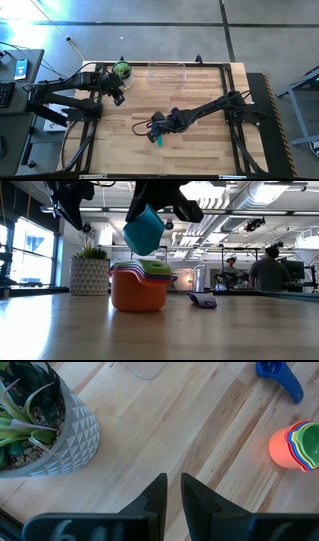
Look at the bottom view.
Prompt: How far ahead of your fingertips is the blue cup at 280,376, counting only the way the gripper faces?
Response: 25.5 cm

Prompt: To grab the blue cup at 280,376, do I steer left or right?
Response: right

